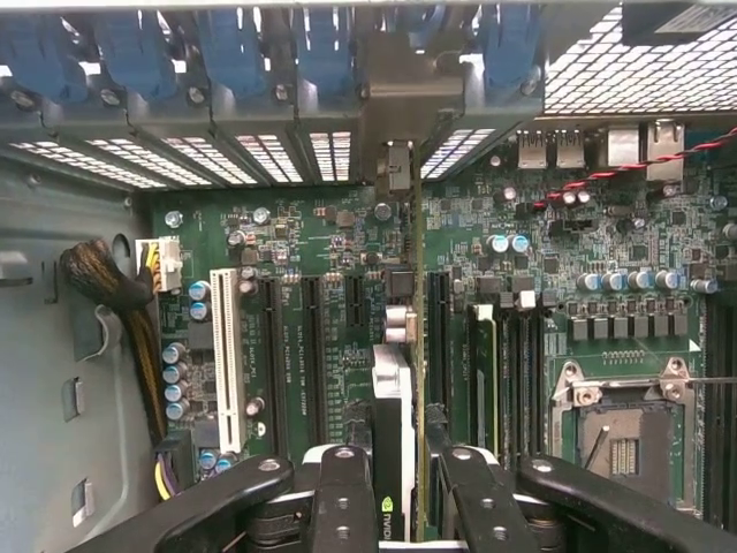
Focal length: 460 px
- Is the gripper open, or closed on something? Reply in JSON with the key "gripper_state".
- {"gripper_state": "closed on something"}
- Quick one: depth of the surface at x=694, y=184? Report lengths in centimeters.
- It's 22.7 centimeters away.
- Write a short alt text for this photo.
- A robot gripper holds a graphics card upright over a green motherboard inside an open computer case.
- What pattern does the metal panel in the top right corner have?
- It has a mesh pattern of many small openings with light showing through.
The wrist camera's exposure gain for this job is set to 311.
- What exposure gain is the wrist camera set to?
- 311
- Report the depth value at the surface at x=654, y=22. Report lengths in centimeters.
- Estimated at 8.7 centimeters.
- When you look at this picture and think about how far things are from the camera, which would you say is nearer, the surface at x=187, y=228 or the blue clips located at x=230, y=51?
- The nearer one is the blue clips located at x=230, y=51.
